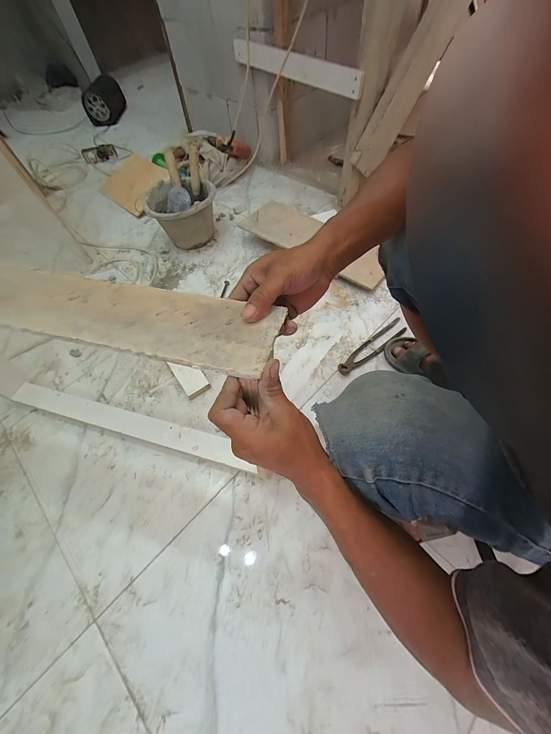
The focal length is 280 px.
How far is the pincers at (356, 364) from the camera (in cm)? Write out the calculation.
Endpoints: (337, 368), (400, 319)
Real size ≈ 21.0 cm
Size in pixels = sqrt((400 - 337)^2 + (368 - 319)^2) = 80 px
Depth = focal length * real size / size in pixels = 280 * 21.0 / 80 = 73.5 cm
